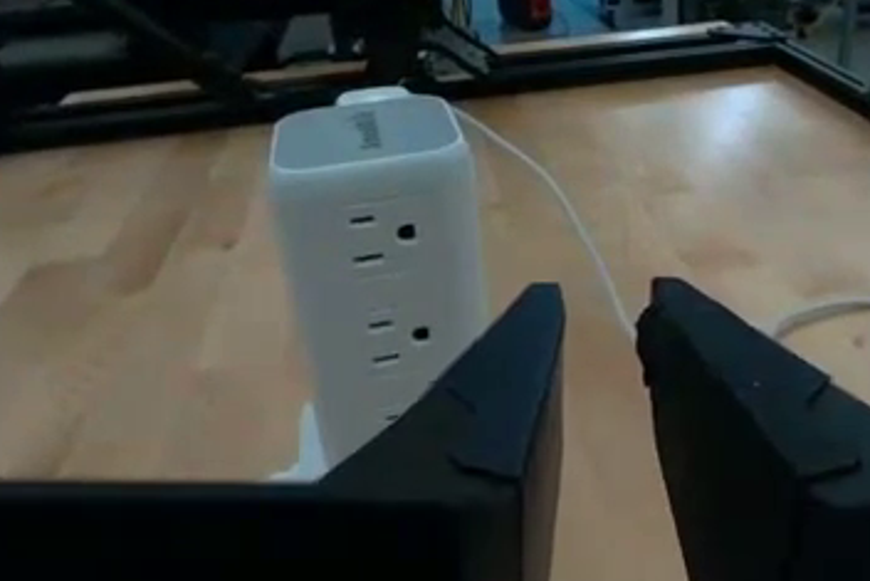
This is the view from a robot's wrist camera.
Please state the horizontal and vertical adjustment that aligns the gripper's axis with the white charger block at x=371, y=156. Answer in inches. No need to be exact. left by 2 inches and down by 1 inch
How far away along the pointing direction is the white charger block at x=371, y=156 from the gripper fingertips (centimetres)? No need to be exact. 13 centimetres
